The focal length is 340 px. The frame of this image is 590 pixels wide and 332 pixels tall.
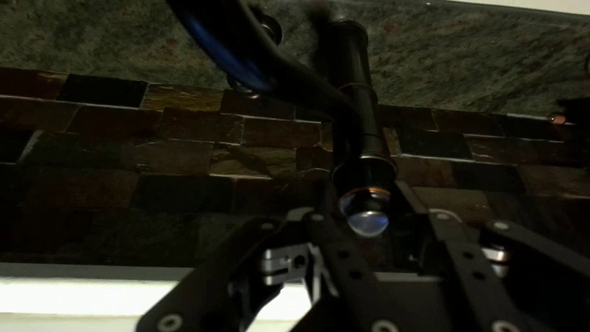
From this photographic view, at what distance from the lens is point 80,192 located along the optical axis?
0.345 metres

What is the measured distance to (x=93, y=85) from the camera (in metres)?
0.436

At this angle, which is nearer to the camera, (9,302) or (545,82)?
(9,302)

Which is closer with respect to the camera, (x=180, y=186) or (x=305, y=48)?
(x=180, y=186)

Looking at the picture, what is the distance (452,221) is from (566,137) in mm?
499

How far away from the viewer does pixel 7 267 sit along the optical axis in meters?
0.280

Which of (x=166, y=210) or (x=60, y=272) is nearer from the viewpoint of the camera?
(x=60, y=272)

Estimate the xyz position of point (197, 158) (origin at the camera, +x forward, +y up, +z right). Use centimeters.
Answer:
(38.9, 1.0, -11.4)

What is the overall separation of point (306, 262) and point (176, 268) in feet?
0.729

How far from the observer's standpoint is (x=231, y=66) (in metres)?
0.126

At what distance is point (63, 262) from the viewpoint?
303 mm

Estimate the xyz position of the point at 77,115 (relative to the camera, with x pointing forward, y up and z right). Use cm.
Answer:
(40.5, 6.2, -26.3)

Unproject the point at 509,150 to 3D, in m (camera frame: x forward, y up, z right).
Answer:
(0.461, 0.024, 0.288)

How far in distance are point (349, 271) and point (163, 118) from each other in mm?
385

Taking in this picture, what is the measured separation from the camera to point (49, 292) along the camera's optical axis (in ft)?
0.945

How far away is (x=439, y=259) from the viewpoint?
108 mm

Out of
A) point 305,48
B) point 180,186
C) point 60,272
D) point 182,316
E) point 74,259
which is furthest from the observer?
point 305,48

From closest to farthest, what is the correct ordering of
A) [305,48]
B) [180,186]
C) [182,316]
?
[182,316], [180,186], [305,48]

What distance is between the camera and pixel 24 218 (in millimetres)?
322

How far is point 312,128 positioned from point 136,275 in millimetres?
261

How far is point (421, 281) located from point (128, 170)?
0.350 meters

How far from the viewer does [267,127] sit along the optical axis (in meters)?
0.431

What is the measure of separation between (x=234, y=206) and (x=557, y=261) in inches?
11.63
